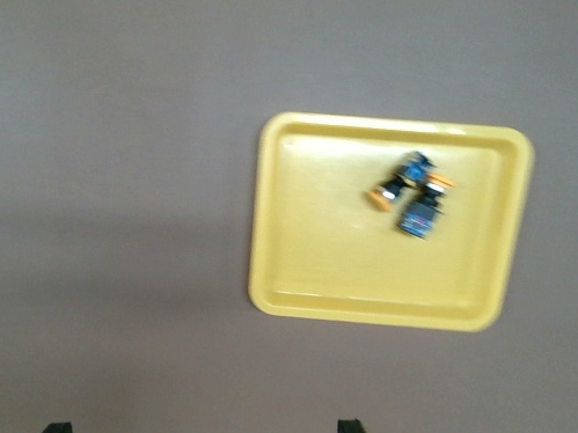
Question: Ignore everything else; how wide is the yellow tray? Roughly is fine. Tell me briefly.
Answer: The real-world width of the yellow tray is close to 34 centimetres.

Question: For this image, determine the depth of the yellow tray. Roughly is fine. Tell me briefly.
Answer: The distance from the camera to the yellow tray is 62 centimetres.

